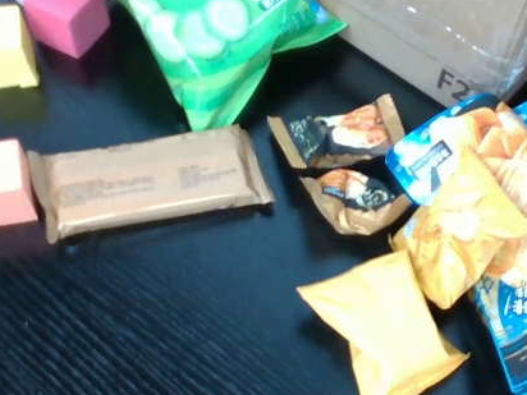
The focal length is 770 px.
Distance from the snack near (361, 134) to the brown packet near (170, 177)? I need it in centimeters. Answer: 12.5
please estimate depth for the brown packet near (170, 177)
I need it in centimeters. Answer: 48.4
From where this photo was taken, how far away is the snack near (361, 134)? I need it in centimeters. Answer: 51.2
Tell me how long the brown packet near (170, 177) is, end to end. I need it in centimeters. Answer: 13.3
